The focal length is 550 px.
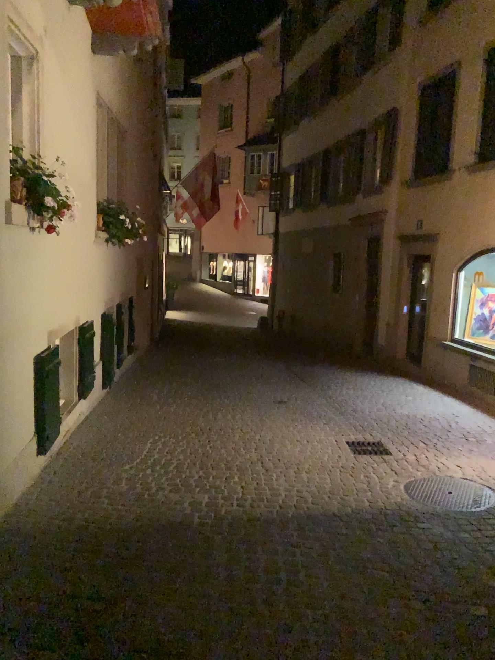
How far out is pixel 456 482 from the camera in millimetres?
4637

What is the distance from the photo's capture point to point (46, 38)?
14.3 ft

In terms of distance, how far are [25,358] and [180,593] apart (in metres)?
2.07

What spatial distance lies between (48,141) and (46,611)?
331 centimetres

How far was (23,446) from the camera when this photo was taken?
3.93 m

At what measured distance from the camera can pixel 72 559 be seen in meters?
3.11

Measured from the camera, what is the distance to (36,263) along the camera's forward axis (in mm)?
4070

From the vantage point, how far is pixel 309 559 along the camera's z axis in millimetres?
3242

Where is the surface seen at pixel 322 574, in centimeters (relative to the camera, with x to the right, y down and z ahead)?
(42, 141, 307)

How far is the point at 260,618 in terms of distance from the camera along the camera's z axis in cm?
264

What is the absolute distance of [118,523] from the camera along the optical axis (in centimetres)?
360

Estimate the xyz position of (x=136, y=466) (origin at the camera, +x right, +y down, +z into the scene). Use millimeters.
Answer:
(-930, 1219, 4648)

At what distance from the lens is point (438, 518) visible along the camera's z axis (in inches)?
155

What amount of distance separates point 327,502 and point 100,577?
1.82 meters

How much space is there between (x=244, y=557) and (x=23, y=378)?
6.61ft

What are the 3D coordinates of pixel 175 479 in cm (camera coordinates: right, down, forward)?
(-58, 127, 443)
